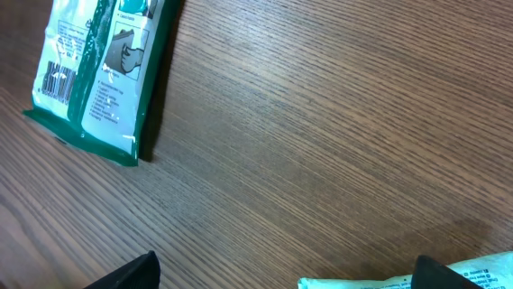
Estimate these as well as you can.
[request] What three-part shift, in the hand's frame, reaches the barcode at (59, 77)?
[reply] 8.2 inches left; 1.3 inches up; 7.8 inches forward
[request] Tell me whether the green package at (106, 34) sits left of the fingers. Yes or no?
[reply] yes
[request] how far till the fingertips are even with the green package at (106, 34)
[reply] 7.7 inches
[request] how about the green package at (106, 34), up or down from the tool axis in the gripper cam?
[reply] up
